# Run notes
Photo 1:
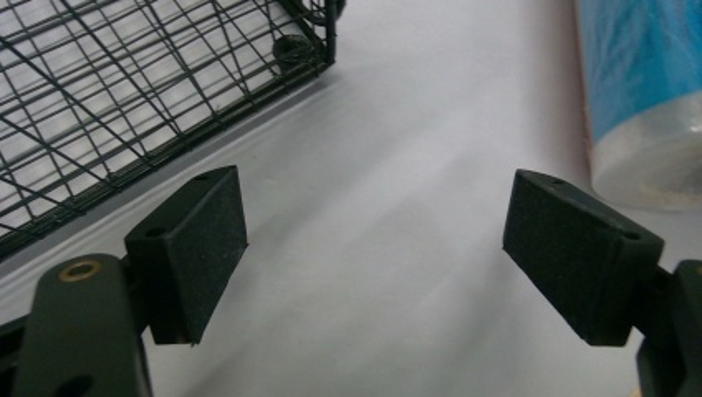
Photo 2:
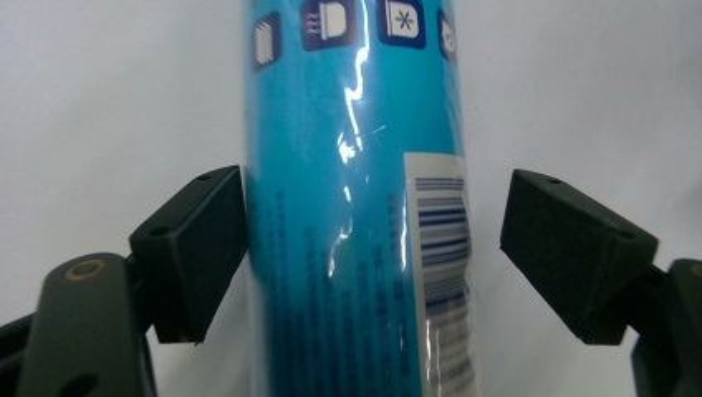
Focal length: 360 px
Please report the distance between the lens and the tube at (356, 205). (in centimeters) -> 7.6
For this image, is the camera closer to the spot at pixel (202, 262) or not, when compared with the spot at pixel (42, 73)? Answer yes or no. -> Yes.
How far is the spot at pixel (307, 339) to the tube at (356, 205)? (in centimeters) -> 3.1
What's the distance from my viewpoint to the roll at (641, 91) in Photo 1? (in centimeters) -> 9.6
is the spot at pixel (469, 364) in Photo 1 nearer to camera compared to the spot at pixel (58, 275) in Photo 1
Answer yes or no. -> No.
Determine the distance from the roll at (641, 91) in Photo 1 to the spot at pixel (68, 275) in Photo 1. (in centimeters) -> 14.1
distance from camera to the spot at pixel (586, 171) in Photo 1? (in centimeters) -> 12.8
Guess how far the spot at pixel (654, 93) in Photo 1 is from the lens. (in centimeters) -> 9.3
